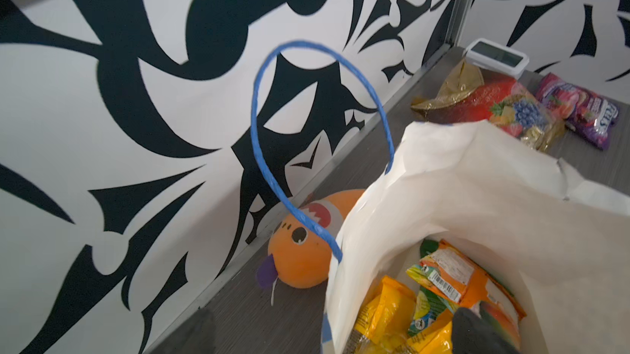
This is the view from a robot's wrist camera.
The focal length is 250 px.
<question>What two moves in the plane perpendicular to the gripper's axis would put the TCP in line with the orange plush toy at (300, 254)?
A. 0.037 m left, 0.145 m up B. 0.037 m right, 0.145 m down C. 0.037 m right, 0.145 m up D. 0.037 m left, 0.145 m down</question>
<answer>D</answer>
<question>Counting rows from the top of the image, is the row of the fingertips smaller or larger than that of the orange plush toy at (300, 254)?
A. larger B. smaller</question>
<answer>A</answer>
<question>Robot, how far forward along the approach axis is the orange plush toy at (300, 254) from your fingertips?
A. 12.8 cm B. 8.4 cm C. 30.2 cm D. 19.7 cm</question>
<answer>D</answer>
